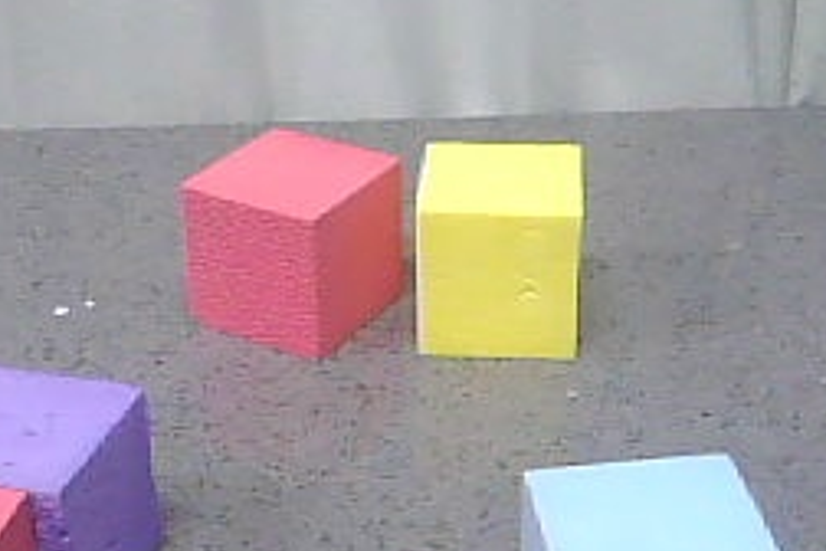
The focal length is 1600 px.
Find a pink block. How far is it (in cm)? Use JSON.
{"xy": [293, 221], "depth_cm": 57.7}
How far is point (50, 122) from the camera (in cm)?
79.4
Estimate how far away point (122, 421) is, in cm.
47.0
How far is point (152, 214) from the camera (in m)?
0.713
